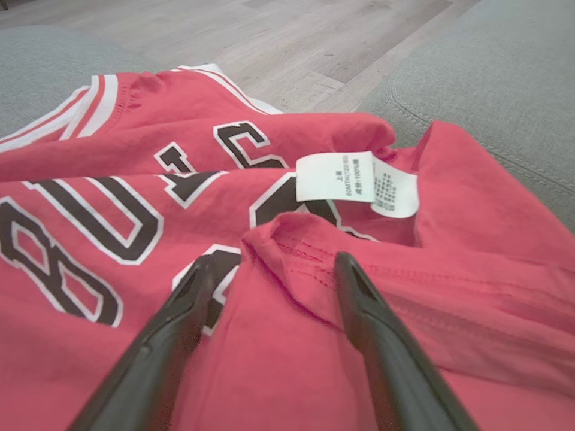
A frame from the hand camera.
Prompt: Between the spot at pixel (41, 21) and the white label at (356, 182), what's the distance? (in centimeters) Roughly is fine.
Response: Best guess: 167 cm.

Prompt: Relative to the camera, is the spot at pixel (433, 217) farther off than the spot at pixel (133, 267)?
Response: Yes.

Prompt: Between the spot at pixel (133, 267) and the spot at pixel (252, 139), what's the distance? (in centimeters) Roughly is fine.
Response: Just about 9 cm.

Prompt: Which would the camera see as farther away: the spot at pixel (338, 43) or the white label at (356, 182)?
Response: It's the spot at pixel (338, 43).

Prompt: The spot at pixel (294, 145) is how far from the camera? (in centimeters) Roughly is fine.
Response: Roughly 17 cm from the viewpoint.

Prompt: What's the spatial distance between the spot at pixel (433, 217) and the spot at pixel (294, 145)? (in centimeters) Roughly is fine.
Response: 8 cm

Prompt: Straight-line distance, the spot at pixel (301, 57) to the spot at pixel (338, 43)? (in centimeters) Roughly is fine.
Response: ~20 cm

